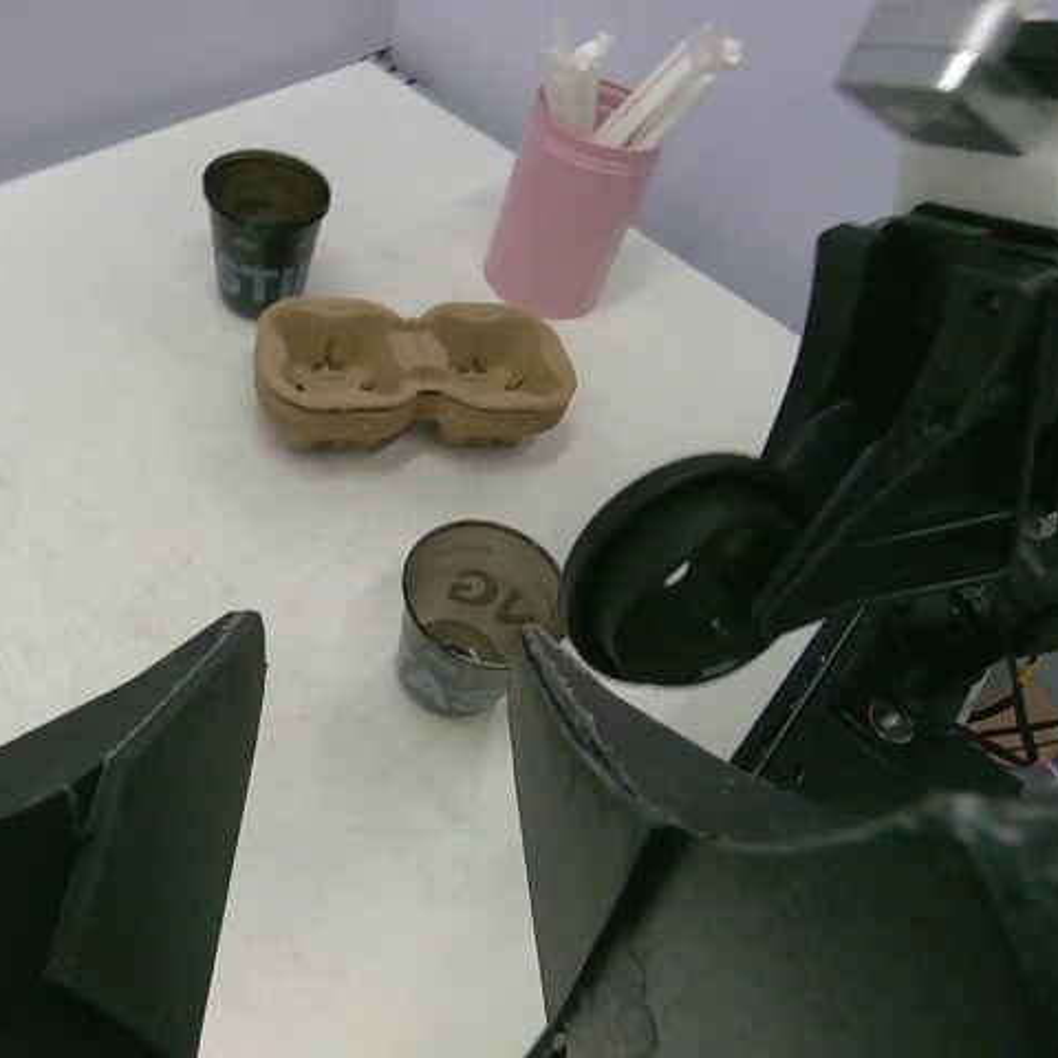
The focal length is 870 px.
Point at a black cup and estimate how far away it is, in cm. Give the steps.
Pixel: (267, 197)
Opposite edges: (213, 240), (317, 224)
Span in the image = sqrt((317 - 213)^2 + (240 - 224)^2) = 105 px
Actual span ≈ 7.5 cm
Depth = focal length * actual span / span in the image = 870 * 7.5 / 105 = 62.1 cm
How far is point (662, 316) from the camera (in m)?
0.768
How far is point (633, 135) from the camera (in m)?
0.624
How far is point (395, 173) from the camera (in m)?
0.822
